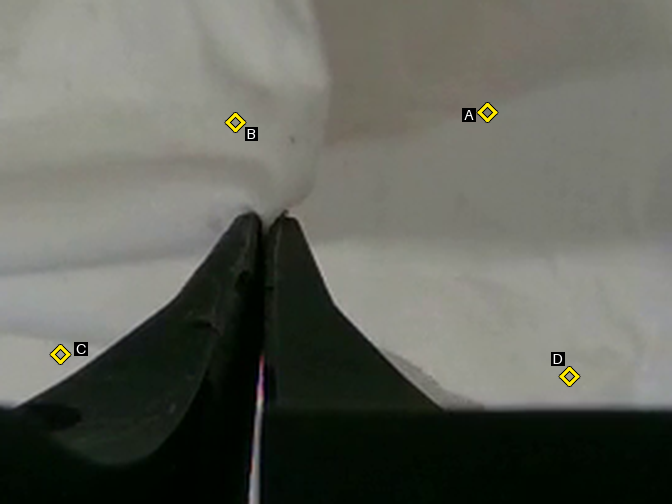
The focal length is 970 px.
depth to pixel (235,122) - 20 cm
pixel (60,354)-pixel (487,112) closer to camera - Pixel (487,112)
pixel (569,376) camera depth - 29 cm
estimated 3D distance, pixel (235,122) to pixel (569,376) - 14 cm
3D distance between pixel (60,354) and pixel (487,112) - 19 cm
